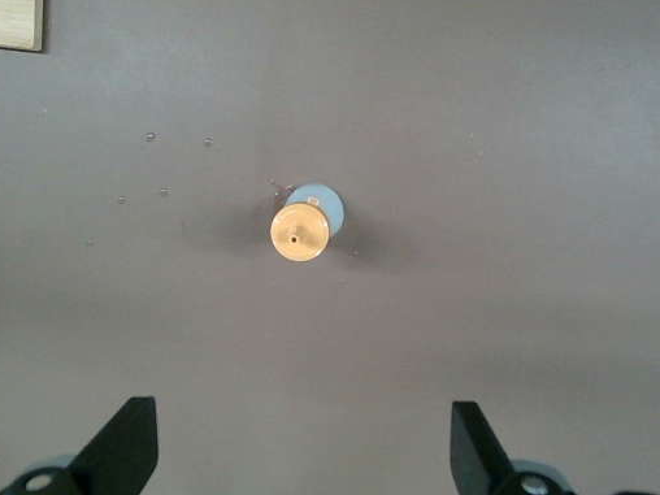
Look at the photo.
Where along the depth axis is the spot at column 635, row 9, counting from the camera?
A. 876 mm
B. 345 mm
C. 550 mm
D. 216 mm
C
Is the spot at column 252, row 489 more remote from the camera than the spot at column 438, row 14?
A. No
B. Yes
B
How far is it from the spot at column 517, row 243 over to the spot at column 635, row 9?
A. 297 mm
B. 138 mm
A
